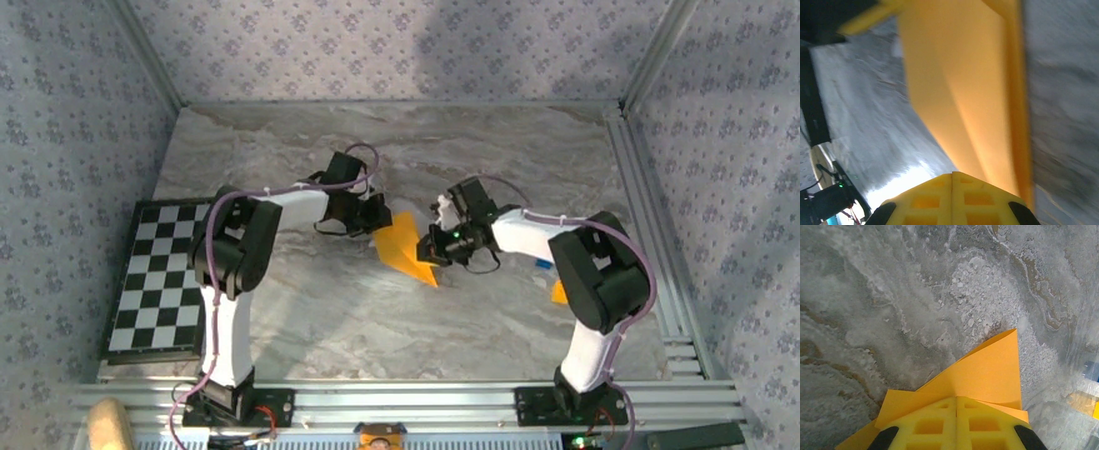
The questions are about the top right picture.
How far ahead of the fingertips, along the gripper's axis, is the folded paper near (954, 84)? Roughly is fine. Something like 4 centimeters.
